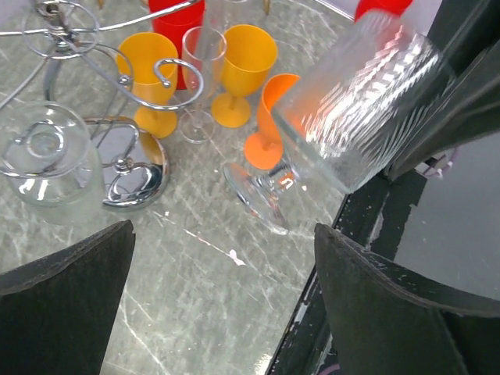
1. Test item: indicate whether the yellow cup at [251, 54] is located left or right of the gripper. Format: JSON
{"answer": "right"}
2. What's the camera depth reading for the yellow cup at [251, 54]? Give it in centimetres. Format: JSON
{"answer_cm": 53.1}
